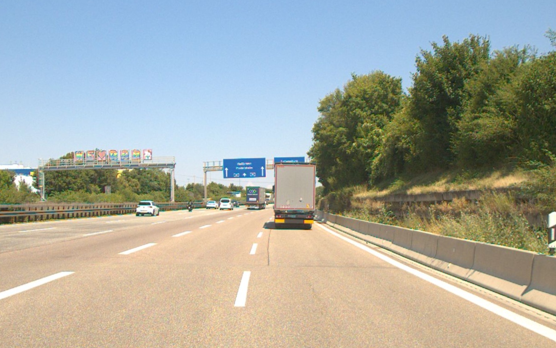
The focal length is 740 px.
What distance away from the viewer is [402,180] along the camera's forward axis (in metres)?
40.0

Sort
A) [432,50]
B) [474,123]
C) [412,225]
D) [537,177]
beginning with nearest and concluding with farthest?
[537,177] → [474,123] → [412,225] → [432,50]

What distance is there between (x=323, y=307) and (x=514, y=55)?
16266 mm

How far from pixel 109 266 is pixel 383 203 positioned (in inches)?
729

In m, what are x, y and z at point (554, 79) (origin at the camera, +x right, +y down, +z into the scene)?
(6.83, -2.23, 18.76)

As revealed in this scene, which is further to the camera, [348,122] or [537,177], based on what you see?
[348,122]

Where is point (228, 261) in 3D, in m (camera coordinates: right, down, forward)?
(-1.36, 2.30, 20.44)

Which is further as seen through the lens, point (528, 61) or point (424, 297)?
point (528, 61)

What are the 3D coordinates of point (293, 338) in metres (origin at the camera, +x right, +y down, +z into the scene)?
(0.18, 1.86, 8.77)

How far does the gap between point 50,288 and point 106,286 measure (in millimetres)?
1045

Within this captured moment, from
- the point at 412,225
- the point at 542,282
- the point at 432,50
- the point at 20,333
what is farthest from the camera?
the point at 432,50

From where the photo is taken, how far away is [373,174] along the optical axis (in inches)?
2038

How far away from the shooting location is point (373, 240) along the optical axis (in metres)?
30.8

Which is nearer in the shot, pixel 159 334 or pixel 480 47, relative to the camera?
pixel 159 334

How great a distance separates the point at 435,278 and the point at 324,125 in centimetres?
5017

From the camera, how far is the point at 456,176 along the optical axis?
95.2 feet

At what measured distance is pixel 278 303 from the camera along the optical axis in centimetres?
1191

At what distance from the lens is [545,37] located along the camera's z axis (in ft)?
67.5

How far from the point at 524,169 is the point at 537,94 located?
9.41ft

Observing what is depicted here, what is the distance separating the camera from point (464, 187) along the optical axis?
23279mm

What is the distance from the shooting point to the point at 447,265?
1819cm

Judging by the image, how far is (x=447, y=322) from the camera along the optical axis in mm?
10214

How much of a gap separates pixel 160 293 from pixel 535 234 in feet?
24.0
